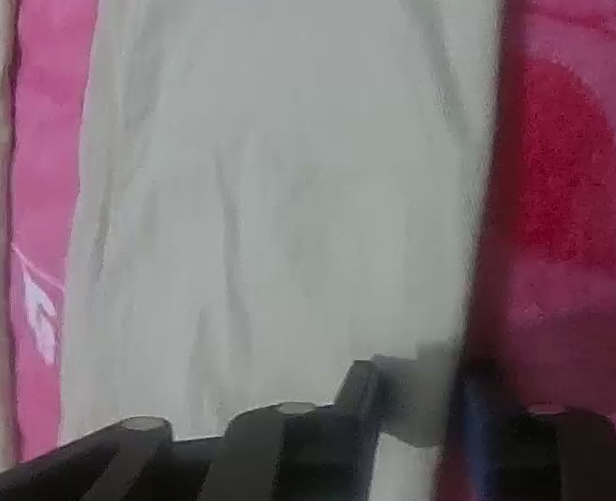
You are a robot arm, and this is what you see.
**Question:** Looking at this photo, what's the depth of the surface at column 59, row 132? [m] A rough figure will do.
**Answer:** Roughly 0.28 metres

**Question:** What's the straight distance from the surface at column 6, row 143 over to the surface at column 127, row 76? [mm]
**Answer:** Roughly 126 millimetres

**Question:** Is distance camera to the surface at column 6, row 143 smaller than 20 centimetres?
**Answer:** No

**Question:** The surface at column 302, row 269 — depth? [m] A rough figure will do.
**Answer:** Roughly 0.17 metres

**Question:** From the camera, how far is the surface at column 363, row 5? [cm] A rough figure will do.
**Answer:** Roughly 16 centimetres

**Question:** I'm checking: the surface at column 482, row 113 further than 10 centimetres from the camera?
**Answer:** Yes

